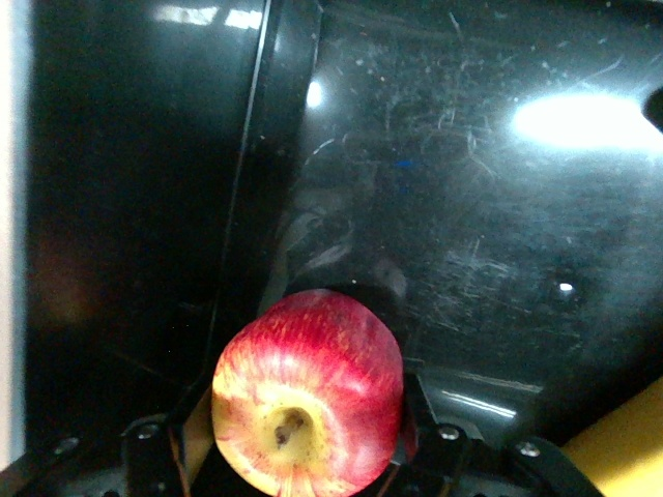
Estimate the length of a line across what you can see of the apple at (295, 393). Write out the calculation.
Real size ≈ 6.3 cm
Opposite edges: (212, 393), (402, 393)
Size in the image = 402 - 212 = 190 px
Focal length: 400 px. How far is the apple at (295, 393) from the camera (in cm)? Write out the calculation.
Depth = focal length * real size / size in the image = 400 * 6.3 / 190 = 13.3 cm
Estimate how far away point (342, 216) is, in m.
0.177
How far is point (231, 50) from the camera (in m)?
0.146
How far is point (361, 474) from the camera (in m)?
0.124
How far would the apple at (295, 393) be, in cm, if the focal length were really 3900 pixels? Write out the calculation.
Depth = focal length * real size / size in the image = 3900 * 6.3 / 190 = 129.3 cm
